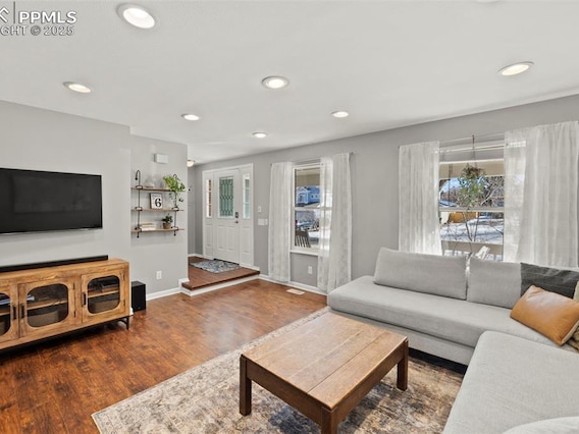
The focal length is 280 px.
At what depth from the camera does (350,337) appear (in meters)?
2.09

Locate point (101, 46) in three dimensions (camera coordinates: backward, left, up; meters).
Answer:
(-1.70, 1.18, 1.07)

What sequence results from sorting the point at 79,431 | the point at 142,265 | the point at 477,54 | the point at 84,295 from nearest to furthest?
1. the point at 79,431
2. the point at 477,54
3. the point at 84,295
4. the point at 142,265

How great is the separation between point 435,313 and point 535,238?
50.8 inches

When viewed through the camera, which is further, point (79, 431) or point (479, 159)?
point (479, 159)

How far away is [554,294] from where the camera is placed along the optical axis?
7.16ft

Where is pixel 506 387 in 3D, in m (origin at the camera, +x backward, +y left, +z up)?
(-1.51, -1.10, -0.87)

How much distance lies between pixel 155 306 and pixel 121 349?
3.92 ft

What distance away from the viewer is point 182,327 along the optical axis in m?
3.16

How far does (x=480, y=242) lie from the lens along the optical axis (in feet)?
10.6

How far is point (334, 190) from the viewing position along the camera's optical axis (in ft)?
13.9

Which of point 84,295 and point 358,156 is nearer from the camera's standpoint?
point 84,295

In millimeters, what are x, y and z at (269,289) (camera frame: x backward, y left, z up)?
(-4649, 338, -1201)

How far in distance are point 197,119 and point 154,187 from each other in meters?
1.32

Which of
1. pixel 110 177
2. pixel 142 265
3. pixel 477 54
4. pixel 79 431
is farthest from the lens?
pixel 142 265

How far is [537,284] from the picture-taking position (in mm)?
2408

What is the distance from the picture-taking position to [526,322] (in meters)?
2.20

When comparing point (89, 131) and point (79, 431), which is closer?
point (79, 431)

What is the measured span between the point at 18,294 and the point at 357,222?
150 inches

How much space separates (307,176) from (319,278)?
5.56 ft

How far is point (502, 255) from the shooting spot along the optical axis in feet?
10.1

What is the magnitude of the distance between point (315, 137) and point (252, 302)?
2.56 m

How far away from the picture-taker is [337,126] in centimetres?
362
